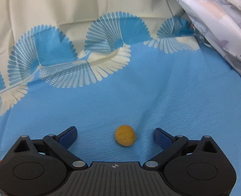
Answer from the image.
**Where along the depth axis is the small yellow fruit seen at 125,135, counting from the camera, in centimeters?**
roughly 14.5 centimeters

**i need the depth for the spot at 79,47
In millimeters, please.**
roughly 328 millimeters

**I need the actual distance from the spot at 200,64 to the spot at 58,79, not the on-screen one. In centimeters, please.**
roughly 35.5 centimeters

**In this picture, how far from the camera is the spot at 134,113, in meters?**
roughly 0.181 meters

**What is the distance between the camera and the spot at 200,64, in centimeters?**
roughly 25.2 centimeters

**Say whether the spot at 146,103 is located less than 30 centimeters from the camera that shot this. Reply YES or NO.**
YES

